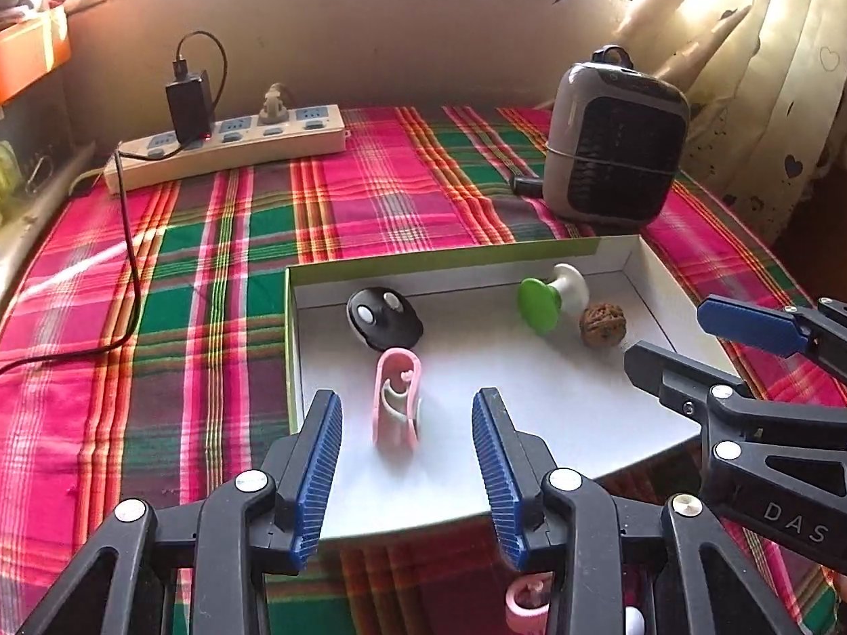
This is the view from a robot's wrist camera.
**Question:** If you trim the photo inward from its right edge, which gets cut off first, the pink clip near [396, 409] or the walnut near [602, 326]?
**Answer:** The walnut

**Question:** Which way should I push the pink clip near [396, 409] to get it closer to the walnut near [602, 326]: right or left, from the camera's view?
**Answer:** Right

